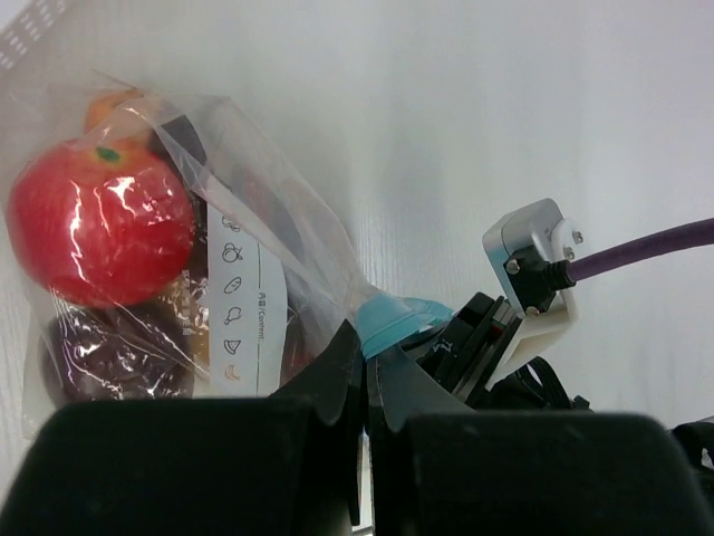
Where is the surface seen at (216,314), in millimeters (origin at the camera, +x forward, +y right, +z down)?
(288, -97, 30)

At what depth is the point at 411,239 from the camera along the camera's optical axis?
36.1 cm

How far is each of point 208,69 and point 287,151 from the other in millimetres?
75

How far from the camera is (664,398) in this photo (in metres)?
0.49

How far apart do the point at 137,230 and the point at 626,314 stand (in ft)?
1.52

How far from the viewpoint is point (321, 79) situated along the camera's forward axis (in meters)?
0.33

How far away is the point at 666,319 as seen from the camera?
0.48m

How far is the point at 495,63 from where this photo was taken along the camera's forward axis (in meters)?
0.38

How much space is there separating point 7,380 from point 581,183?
1.595ft

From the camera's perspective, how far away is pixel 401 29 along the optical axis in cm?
34.3

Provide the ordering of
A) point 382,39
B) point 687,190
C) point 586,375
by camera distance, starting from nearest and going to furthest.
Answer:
point 382,39 < point 586,375 < point 687,190

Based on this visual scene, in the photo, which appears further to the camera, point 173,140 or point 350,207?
point 350,207

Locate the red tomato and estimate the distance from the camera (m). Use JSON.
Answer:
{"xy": [100, 223], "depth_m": 0.236}

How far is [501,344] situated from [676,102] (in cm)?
43.2

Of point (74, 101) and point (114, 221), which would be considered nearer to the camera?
point (114, 221)

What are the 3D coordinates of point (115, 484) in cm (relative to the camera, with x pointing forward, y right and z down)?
(3.0, -1.7, 1.5)

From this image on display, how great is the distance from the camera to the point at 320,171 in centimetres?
33.0

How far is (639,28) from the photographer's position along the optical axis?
432 millimetres
